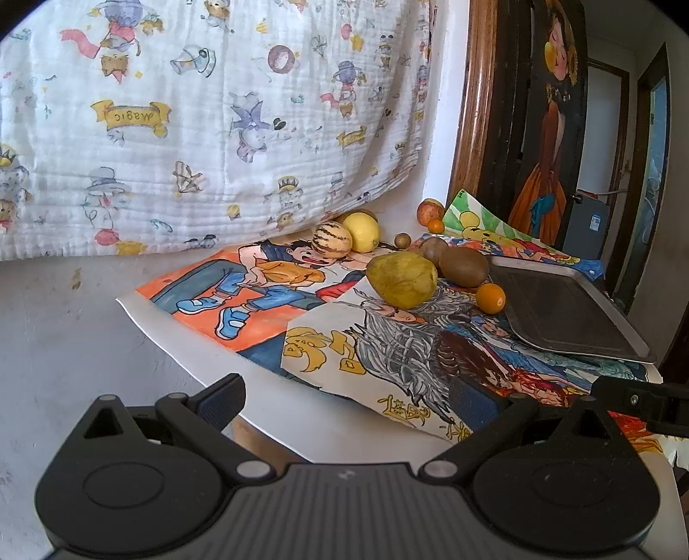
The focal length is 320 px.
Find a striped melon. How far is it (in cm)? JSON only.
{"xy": [331, 240], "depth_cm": 39.1}
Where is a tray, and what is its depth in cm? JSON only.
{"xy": [556, 309], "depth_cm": 35.6}
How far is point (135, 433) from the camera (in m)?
0.062
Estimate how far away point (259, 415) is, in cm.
17.0
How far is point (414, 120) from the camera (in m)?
0.575
